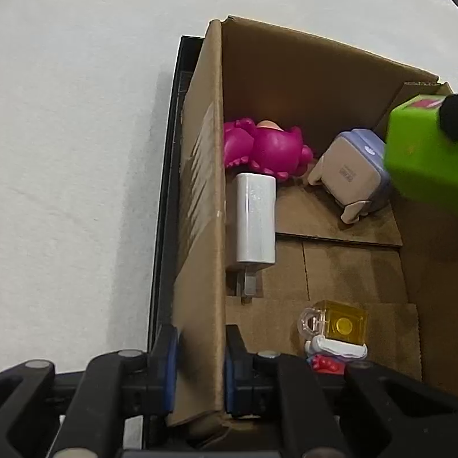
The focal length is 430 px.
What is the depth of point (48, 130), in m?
0.288
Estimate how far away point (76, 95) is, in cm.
31.2
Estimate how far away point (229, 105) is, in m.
0.260
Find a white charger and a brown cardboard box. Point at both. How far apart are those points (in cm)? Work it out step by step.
White charger: at (250, 194), depth ≈ 21.8 cm
Brown cardboard box: at (441, 286), depth ≈ 22.2 cm
Offset in the image plane ≈ 12.7 cm
Depth offset = 22.2 - 21.8 = 0.4 cm
Straight-line distance = sqrt(offset in the image plane^2 + depth offset^2) = sqrt(12.7^2 + 0.4^2) = 12.7 cm
